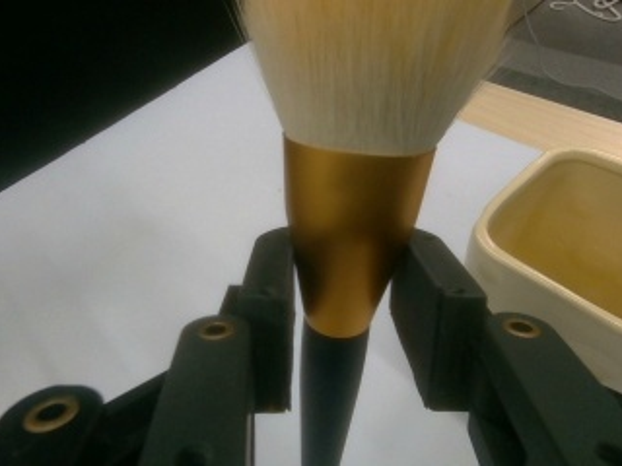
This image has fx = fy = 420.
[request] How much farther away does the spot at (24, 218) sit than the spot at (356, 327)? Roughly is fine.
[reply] Roughly 30 cm
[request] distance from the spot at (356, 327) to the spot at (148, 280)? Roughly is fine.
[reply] Roughly 27 cm
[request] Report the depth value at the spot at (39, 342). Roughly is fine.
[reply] Roughly 31 cm
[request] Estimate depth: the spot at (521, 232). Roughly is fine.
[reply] Roughly 23 cm
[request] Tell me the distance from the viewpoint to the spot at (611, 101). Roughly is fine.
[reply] Roughly 130 cm
